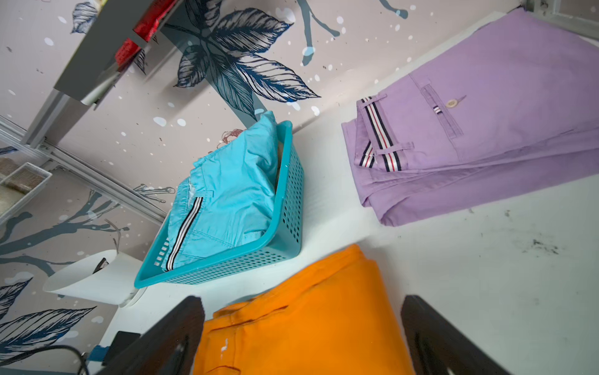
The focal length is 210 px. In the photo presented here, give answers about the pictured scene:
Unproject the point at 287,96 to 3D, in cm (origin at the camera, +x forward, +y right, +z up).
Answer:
(56.7, -3.3, 22.5)

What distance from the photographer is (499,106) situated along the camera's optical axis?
0.266 meters

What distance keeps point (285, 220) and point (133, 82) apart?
0.561 meters

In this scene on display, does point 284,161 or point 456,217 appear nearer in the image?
point 456,217

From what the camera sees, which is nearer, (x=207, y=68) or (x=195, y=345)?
(x=195, y=345)

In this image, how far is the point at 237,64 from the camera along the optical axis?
0.520m

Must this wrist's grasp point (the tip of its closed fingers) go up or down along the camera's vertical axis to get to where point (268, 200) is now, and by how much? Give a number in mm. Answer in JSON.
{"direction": "up", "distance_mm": 30}

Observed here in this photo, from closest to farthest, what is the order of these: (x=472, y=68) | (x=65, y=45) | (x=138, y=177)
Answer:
(x=472, y=68), (x=65, y=45), (x=138, y=177)

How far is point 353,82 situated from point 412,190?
365 millimetres

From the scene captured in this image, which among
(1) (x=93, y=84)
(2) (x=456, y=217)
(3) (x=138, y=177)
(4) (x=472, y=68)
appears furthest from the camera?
(3) (x=138, y=177)

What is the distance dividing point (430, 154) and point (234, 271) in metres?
0.358

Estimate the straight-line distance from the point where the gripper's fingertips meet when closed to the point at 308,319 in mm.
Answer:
175

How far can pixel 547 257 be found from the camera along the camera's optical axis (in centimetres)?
19.0

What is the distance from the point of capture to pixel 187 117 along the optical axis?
606mm

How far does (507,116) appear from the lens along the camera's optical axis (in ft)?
0.827

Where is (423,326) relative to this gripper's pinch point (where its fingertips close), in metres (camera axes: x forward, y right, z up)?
(-0.016, 0.046, 0.001)

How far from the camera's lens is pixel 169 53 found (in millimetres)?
504

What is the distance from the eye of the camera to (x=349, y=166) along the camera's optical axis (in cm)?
40.1

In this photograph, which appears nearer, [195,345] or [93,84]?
[195,345]

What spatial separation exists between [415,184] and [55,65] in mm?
808

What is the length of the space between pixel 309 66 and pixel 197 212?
41.2cm

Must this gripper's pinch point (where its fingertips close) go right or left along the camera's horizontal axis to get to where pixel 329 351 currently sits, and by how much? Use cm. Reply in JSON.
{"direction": "right", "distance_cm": 2.9}

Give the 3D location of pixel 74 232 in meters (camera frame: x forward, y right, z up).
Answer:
(0.634, -0.681, -0.131)

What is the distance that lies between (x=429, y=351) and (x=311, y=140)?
49.0cm

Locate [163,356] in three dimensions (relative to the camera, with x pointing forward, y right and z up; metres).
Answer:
(0.071, -0.046, -0.054)

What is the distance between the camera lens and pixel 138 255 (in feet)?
2.449

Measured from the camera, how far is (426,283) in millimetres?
229
